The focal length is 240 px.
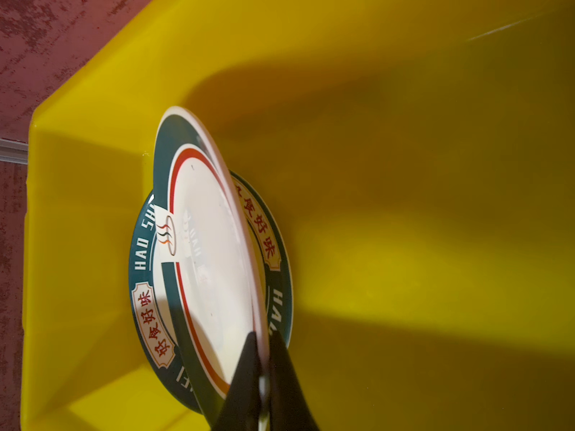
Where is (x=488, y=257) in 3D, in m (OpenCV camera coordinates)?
(0.093, 0.018, 0.126)

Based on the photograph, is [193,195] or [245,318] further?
[193,195]

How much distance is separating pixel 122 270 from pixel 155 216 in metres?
0.09

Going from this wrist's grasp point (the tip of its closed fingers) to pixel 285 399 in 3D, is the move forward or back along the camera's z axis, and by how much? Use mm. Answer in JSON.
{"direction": "back", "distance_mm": 31}

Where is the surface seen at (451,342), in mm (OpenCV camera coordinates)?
(80, 59, 132)

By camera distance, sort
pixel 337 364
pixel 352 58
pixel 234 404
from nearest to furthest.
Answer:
1. pixel 234 404
2. pixel 352 58
3. pixel 337 364

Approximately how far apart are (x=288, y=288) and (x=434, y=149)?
0.350ft

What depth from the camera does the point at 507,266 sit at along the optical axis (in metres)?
0.12

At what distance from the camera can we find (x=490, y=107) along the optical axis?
0.410 ft

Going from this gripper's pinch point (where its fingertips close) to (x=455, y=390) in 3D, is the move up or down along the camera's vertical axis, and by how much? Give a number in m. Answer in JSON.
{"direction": "down", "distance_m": 0.032}

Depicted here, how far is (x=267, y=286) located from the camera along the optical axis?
144mm

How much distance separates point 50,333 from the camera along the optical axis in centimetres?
18.0

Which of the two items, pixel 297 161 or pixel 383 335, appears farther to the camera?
pixel 297 161

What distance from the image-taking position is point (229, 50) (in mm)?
116

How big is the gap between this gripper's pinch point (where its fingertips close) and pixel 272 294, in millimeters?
49

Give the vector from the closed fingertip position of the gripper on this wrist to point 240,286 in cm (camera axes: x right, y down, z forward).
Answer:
(-1.2, -1.6, 2.2)

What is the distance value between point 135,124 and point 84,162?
0.07 meters

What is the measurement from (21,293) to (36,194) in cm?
50.4

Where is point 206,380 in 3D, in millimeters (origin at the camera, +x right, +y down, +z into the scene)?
(-56, 106, 163)

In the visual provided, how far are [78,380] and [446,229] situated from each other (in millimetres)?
297

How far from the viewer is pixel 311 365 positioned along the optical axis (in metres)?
0.16

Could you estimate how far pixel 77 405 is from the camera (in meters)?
0.18

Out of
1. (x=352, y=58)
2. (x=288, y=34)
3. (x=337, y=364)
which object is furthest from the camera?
(x=337, y=364)

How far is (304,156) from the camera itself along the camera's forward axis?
0.17 metres

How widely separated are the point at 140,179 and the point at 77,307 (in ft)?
0.42

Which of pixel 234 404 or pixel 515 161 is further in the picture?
pixel 515 161

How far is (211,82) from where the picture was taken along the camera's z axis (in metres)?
0.14
